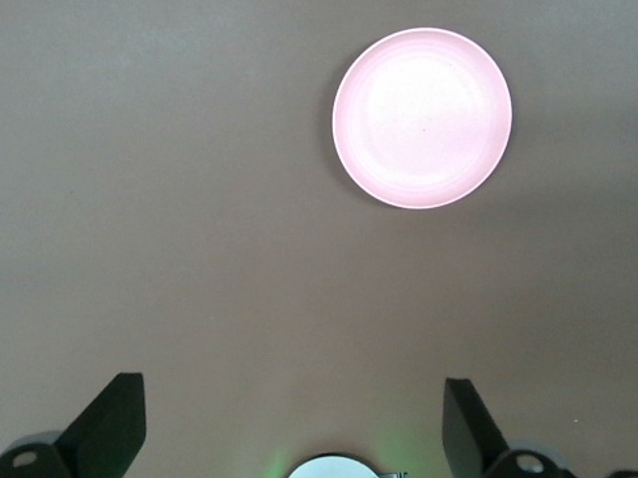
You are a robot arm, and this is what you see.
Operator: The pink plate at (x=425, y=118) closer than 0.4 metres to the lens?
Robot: No.
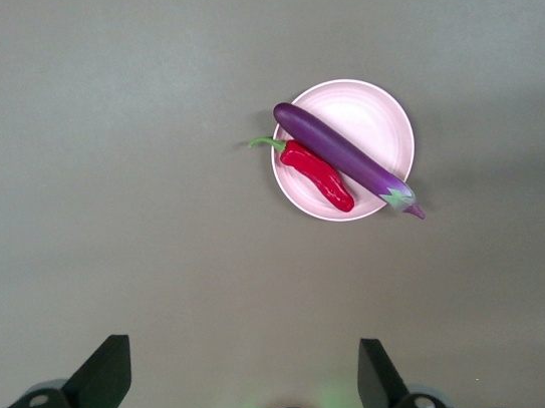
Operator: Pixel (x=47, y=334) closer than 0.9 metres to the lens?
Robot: Yes.
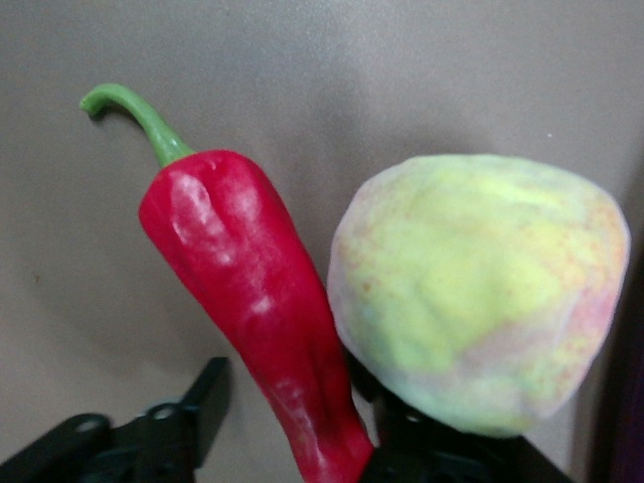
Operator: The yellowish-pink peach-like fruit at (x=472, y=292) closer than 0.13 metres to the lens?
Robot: Yes.
